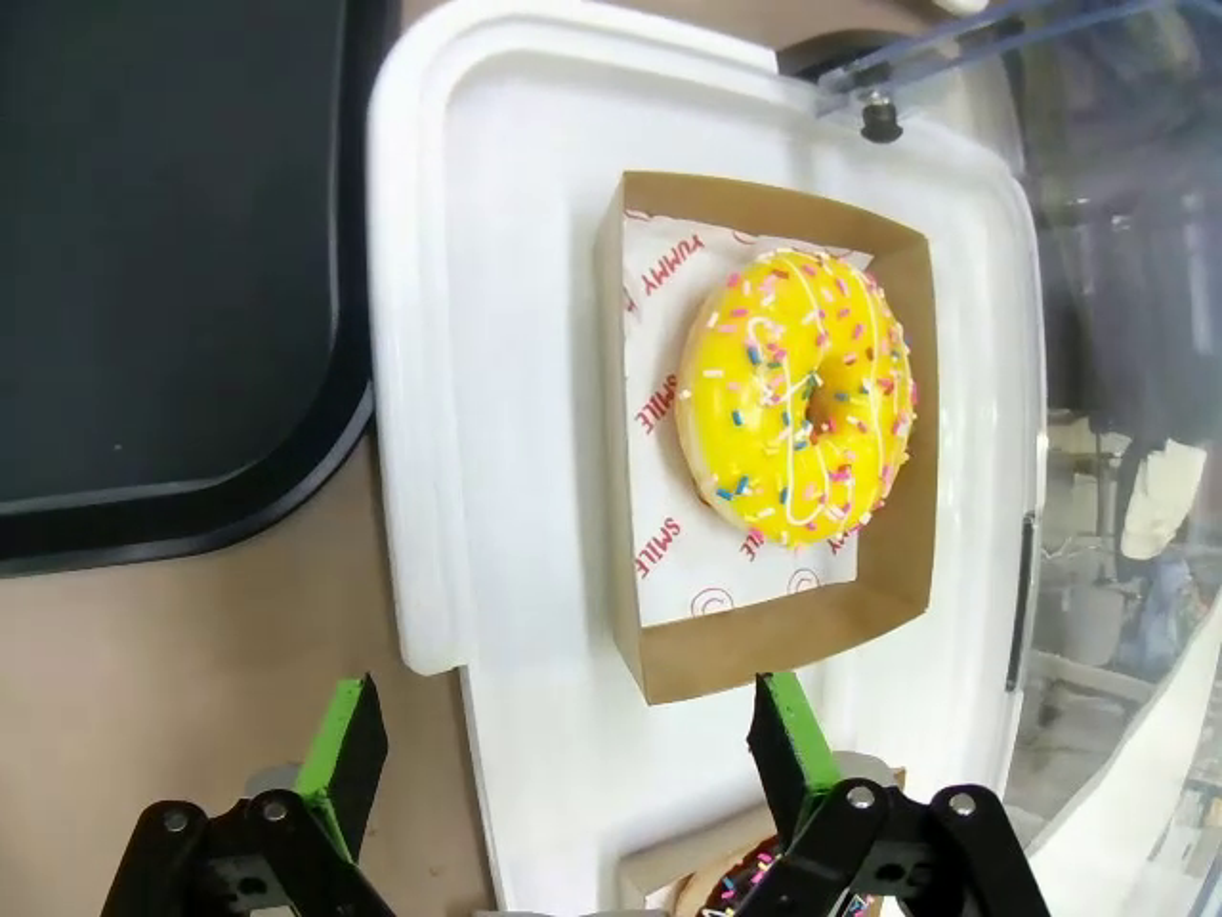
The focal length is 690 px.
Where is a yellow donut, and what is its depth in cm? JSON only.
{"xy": [795, 373], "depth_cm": 18.7}
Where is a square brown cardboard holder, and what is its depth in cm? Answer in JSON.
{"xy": [690, 658], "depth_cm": 20.3}
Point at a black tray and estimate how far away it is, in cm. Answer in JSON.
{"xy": [184, 333], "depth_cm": 14.8}
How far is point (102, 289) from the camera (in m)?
0.136
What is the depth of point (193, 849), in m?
0.073
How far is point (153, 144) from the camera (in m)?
0.137
